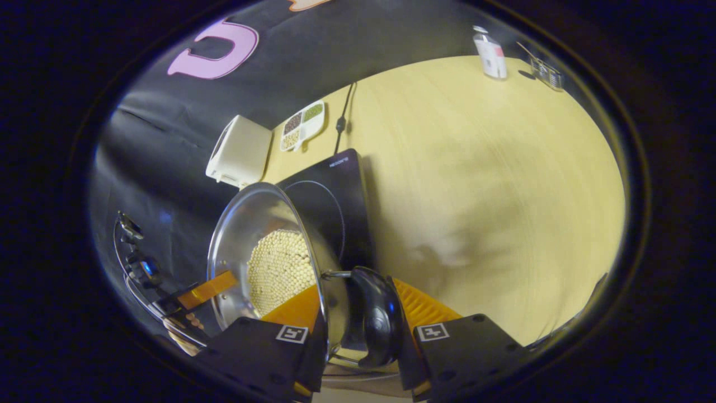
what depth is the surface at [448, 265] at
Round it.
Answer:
It's roughly 21 cm from the lens.
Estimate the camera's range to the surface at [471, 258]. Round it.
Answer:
I'd say 20 cm.
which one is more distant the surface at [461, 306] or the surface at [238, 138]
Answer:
The surface at [238, 138] is further.
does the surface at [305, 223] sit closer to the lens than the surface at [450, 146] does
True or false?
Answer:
true
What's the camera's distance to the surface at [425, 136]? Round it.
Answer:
The surface at [425, 136] sits about 27 cm away.
